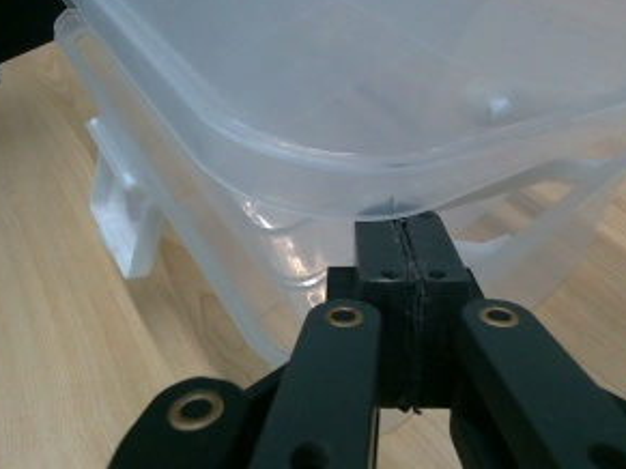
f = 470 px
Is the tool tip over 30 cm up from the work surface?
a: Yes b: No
b: No
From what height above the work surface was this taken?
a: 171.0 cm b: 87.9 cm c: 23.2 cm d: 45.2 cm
c: 23.2 cm
